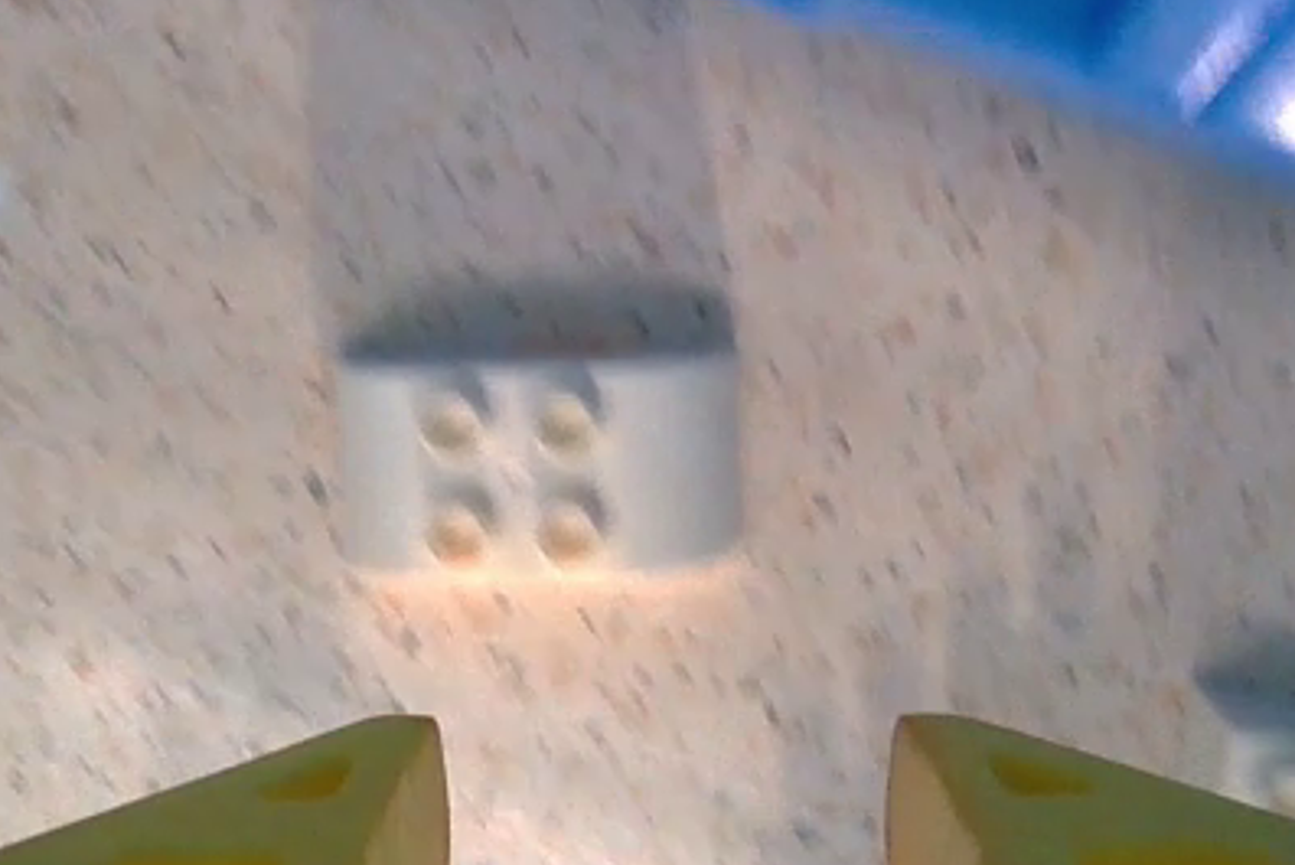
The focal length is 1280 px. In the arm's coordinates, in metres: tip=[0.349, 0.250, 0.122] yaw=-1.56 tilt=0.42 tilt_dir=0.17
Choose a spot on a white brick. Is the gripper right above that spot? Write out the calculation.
White brick: pixel (543, 458)
Spot straight below the gripper: (708, 510)
Offset right in the image ≈ -0.024 m
Offset up in the image ≈ 0.009 m
Image right, in the arm's axes = (cos(yaw), sin(yaw)) = (cos(-1.56), sin(-1.56)) = (0.011, -1.000)
Image up, in the arm's axes = (-sin(yaw), cos(yaw)) = (1.000, 0.011)
Move = offset right × image right + offset up × image up = -0.024 × (0.011, -1.000) + 0.009 × (1.000, 0.011) = (0.009, 0.024) m
New position = tip + move = (0.349, 0.250) + (0.009, 0.024) = (0.358, 0.274) m
Length of the move = √(0.009² + 0.024²) = 0.026 m
Lined up (within 0.02 m)? 0.026 ≥ 0.02, so no
